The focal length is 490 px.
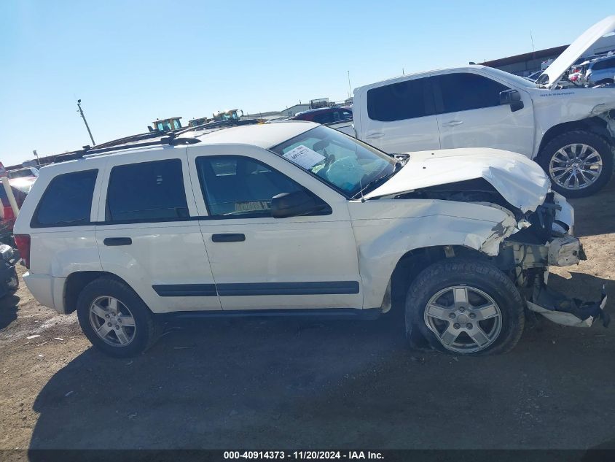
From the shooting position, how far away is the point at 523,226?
3587mm

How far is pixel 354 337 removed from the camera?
4.42 metres

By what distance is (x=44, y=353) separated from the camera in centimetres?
547

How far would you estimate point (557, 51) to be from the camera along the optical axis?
27385mm

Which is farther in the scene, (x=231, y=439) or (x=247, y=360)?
(x=247, y=360)

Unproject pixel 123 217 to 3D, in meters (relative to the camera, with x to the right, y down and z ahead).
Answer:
(-1.69, -0.12, 4.49)

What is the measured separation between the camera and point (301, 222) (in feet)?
12.7

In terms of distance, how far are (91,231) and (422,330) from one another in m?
3.10

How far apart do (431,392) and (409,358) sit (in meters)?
0.46

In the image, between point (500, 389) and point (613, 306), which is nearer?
point (500, 389)

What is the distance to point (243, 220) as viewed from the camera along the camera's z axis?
4.03 m

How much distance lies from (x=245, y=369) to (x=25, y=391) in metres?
2.24

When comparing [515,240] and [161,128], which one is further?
[161,128]

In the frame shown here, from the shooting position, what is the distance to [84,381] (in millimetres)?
4647

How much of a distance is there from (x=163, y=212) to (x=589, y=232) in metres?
4.73

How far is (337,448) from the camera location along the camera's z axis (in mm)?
3121

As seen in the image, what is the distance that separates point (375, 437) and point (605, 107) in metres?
5.75

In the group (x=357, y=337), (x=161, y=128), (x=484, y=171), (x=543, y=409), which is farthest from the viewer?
(x=161, y=128)

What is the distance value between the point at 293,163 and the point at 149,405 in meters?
2.31

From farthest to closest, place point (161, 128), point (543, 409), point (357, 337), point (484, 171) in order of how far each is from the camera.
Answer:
point (161, 128), point (357, 337), point (484, 171), point (543, 409)

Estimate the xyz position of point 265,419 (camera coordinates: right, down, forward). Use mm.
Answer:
(-304, 1363, 3553)

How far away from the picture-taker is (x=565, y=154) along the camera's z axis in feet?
22.4

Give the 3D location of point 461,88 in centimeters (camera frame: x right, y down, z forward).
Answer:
(227, -210, 722)
